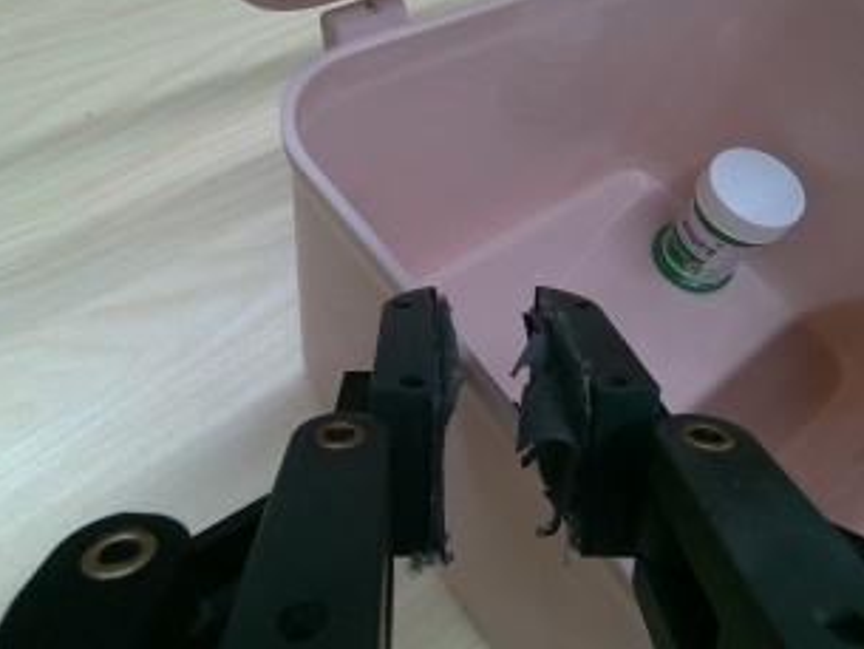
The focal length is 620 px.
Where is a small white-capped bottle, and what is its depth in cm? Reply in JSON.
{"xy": [743, 208], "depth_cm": 23.8}
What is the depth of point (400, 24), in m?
0.147
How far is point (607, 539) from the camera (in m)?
0.080
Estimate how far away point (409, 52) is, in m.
0.153
